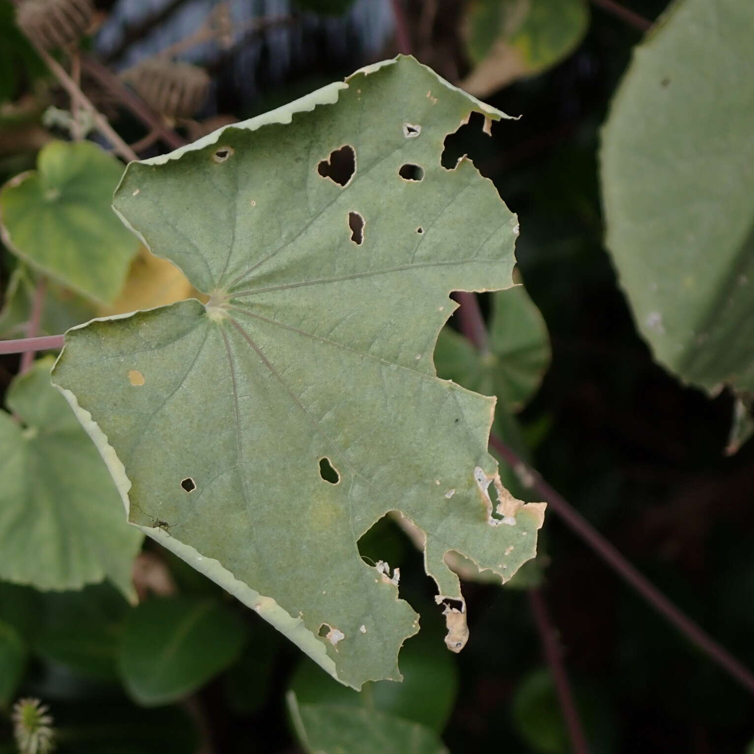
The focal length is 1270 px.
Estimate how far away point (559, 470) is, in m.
0.329
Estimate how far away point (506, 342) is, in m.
0.246
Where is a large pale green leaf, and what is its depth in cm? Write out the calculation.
Position in the image: (309, 364)
Opposite edges: (305, 651), (325, 88)
Apparent size = sqrt((325 - 305)^2 + (651 - 88)^2) = 563 px
Actual size ≈ 8.0 cm
Depth = focal length * actual size / apparent size = 1270 * 8.0 / 563 = 18.0 cm
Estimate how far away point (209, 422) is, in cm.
17.9
